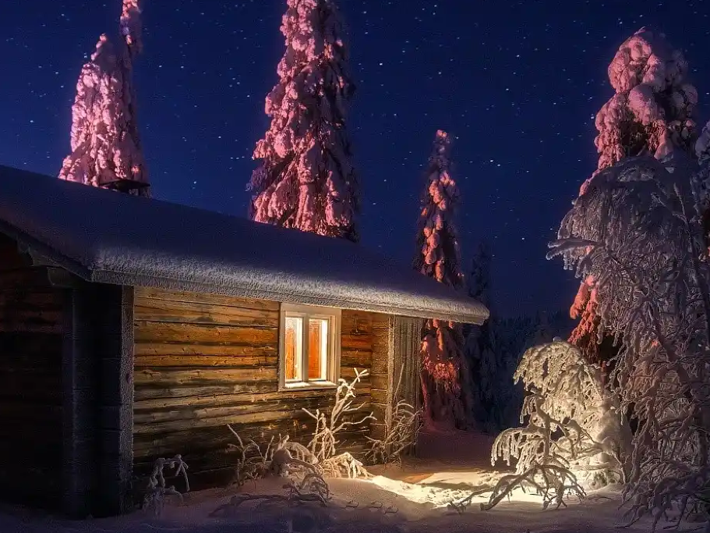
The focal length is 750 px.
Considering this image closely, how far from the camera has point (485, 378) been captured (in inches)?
1236

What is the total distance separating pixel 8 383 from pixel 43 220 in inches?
97.8

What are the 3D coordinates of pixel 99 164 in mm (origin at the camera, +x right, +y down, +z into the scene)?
(-8813, -3476, 25644)

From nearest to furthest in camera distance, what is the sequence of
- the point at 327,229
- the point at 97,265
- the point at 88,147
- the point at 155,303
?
the point at 97,265
the point at 155,303
the point at 327,229
the point at 88,147

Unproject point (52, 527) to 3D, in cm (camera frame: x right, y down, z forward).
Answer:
(-328, 284, 790)

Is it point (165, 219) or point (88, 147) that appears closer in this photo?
point (165, 219)

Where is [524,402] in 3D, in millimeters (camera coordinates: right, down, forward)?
(2395, 1944, 10650)

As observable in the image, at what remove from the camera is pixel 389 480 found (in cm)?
1126

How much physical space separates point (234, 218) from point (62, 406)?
547 centimetres

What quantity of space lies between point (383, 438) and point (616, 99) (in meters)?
11.3

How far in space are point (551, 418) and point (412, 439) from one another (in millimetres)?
4486

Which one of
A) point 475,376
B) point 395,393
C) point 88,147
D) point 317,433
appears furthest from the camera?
point 475,376

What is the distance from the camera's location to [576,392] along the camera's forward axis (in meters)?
11.0

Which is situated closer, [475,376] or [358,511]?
[358,511]

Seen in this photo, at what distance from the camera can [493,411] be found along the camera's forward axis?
34.7 meters

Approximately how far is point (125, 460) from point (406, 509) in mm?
3353

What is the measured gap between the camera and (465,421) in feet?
83.1

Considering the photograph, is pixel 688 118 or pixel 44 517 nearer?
pixel 44 517

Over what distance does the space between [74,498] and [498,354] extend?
2945cm

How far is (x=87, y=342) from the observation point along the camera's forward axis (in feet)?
28.2

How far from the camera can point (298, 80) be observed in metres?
22.6

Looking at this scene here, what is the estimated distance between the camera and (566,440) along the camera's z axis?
10.6 m

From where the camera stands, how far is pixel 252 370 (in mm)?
10694
